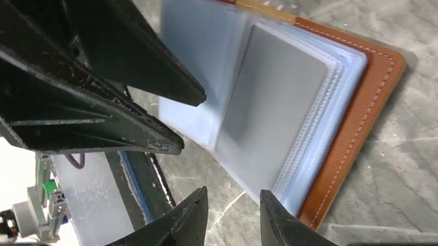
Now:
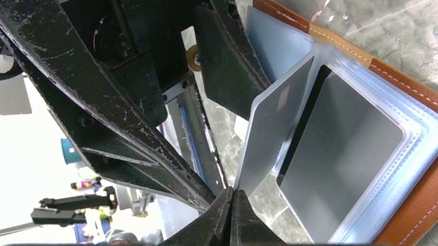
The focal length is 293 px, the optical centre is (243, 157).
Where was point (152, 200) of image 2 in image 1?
[66, 220]
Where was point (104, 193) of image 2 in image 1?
out of view
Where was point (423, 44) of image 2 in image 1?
[367, 28]
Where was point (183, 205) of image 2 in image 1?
[110, 218]
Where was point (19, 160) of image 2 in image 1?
out of view
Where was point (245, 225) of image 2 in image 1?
on the gripper
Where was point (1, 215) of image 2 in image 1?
out of view
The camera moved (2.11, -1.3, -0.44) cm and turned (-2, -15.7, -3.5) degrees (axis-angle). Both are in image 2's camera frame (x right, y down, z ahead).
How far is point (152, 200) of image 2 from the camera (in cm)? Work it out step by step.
In image 1: (66, 220)
Lens distortion: small
With the camera's turn undone = (66, 220) rotated by (2, 15.7, 3.5) degrees = (160, 196)
Parallax in x = 160 - 152 = 8 px, too small to triangulate
Depth by eye ≈ 97.2 cm
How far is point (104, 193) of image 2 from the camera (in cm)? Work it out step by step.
In image 1: out of view, so can't triangulate
Depth by eye ≈ 103.1 cm
